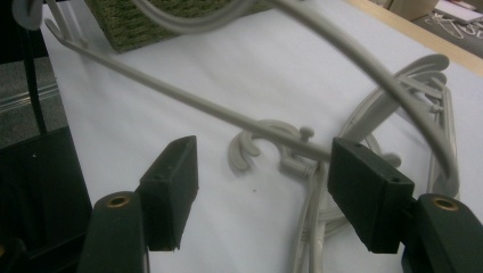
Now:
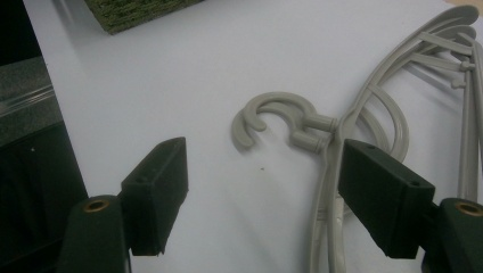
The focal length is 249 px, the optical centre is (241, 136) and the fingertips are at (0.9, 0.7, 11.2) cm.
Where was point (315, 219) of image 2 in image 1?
[299, 239]
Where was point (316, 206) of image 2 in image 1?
[301, 227]
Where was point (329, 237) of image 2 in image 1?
[311, 254]
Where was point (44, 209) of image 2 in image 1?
[44, 215]
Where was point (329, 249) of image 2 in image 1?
[310, 265]
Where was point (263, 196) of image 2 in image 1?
[254, 216]
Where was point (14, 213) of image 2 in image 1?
[13, 217]
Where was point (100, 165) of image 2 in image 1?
[104, 174]
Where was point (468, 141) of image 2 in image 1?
[434, 172]
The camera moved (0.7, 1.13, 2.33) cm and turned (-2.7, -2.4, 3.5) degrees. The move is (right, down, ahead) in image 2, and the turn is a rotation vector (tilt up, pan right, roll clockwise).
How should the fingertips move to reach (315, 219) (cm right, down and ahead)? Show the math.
Same point in image 1: (299, 239)
Lens distortion: small
With the camera's turn undone = (299, 239) rotated by (2.7, 2.4, -3.5) degrees = (315, 223)
Shift in y = 223 − 219 = 4 px, too small to triangulate
Depth ≈ 17.4 cm
Right of the camera ≈ 5.3 cm
Down from the camera ≈ 5.9 cm
Offset = (right, down, depth) − fingertips = (5.3, 5.9, 17.4) − (0.9, 0.7, 11.2) = (4.4, 5.2, 6.2) cm
Is that point where the fingertips would close? no
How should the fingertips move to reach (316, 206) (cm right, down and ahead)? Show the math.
Same point in image 1: (301, 227)
Lens distortion: small
With the camera's turn undone = (301, 227) rotated by (2.7, 2.4, -3.5) degrees = (316, 211)
Shift in y = 211 − 206 = 5 px, too small to triangulate
Depth ≈ 18.1 cm
Right of the camera = (x − centre x) × depth ÷ focal length = (316 − 241) × 18.1 ÷ 249 = 5.5 cm
Down from the camera = (y − centre y) × depth ÷ focal length = (206 − 136) × 18.1 ÷ 249 = 5.1 cm
Offset = (right, down, depth) − fingertips = (5.5, 5.1, 18.1) − (0.9, 0.7, 11.2) = (4.6, 4.4, 6.9) cm
Is that point where the fingertips would close? no
